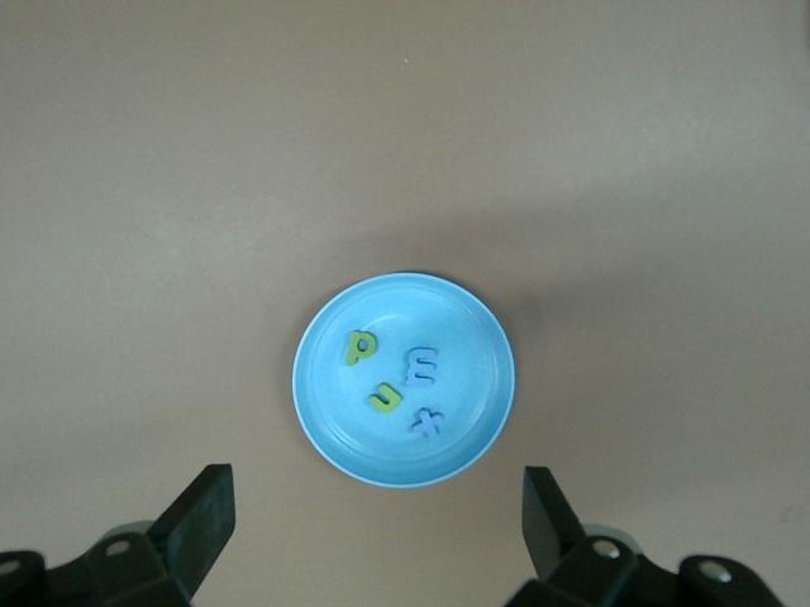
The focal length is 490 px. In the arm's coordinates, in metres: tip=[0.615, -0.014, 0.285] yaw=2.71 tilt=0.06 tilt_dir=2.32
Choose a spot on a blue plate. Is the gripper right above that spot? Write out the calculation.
Blue plate: pixel (403, 369)
Spot straight below the gripper: (379, 341)
Offset right in the image ≈ 0.021 m
Offset up in the image ≈ -0.028 m
Image right, in the arm's axes = (cos(yaw), sin(yaw)) = (cos(2.71), sin(2.71)) = (-0.908, 0.418)
Image up, in the arm's axes = (-sin(yaw), cos(yaw)) = (-0.418, -0.908)
Move = offset right × image right + offset up × image up = 0.021 × (-0.908, 0.418) + (-0.028) × (-0.418, -0.908) = (-0.007, 0.034) m
New position = tip + move = (0.615, -0.014) + (-0.007, 0.034) = (0.608, 0.020) m
Distance to move = √((-0.007)² + 0.034²) = 0.035 m
Lined up (within 0.02 m)? 0.035 ≥ 0.02, so no
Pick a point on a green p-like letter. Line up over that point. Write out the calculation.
Green p-like letter: pixel (361, 340)
Spot straight below the gripper: (379, 341)
Offset right in the image ≈ -0.017 m
Offset up in the image ≈ 0.001 m
Image right, in the arm's axes = (cos(yaw), sin(yaw)) = (cos(2.71), sin(2.71)) = (-0.908, 0.418)
Image up, in the arm's axes = (-sin(yaw), cos(yaw)) = (-0.418, -0.908)
Move = offset right × image right + offset up × image up = -0.017 × (-0.908, 0.418) + 0.001 × (-0.418, -0.908) = (0.015, -0.008) m
New position = tip + move = (0.615, -0.014) + (0.015, -0.008) = (0.630, -0.022) m
Distance to move = √(0.015² + (-0.008)²) = 0.017 m
Already lined up (within 0.02 m)? 0.017 < 0.02, so yes
